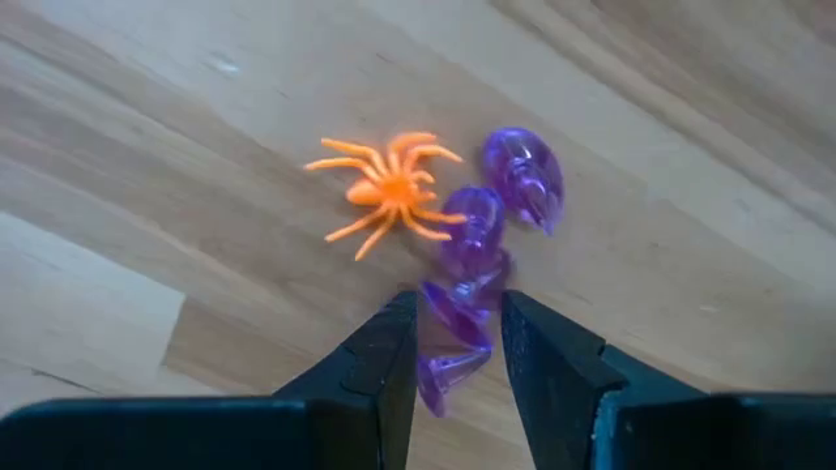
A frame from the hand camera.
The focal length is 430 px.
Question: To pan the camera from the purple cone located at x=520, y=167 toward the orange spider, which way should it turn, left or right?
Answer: Left.

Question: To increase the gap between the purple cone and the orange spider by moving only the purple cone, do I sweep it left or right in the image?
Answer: Right.

